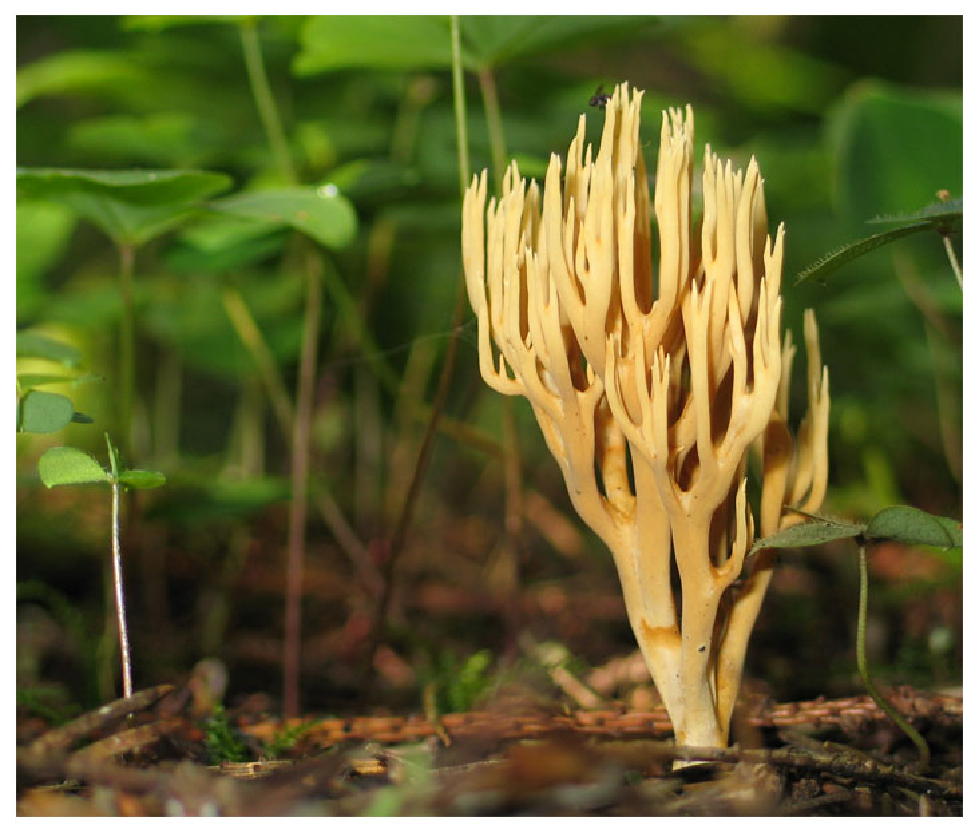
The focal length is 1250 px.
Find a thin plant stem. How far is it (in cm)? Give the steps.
Location: (442, 379)
Edge pixels: (372, 673), (458, 20)
Size in pixels = √((458 - 372)² + (673 - 20)²) = 659 px
Real size ≈ 10.0 cm
Distance from the camera = focal length × real size / size in pixels = 1250 × 10.0 / 659 = 19.0 cm
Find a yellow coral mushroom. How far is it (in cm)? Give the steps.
Location: (656, 384)
Edge pixels: (581, 122), (725, 742)
Size in pixels = √((725 - 581)² + (742 - 122)²) = 637 px
Real size ≈ 7.8 cm
Distance from the camera = focal length × real size / size in pixels = 1250 × 7.8 / 637 = 15.3 cm
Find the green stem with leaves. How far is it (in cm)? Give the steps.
Location: (867, 673)
Edge pixels: (859, 539), (923, 769)
Size in pixels = √((923 - 859)² + (769 - 539)²) = 239 px
Real size ≈ 2.9 cm
Distance from the camera = focal length × real size / size in pixels = 1250 × 2.9 / 239 = 15.2 cm
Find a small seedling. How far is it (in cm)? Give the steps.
Location: (118, 479)
Edge pixels: (88, 455), (131, 693)
Size in pixels = √((131 - 88)² + (693 - 455)²) = 242 px
Real size ≈ 3.0 cm
Distance from the camera = focal length × real size / size in pixels = 1250 × 3.0 / 242 = 15.5 cm
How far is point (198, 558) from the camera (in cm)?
27.9
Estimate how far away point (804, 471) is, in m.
0.16
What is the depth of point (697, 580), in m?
0.15
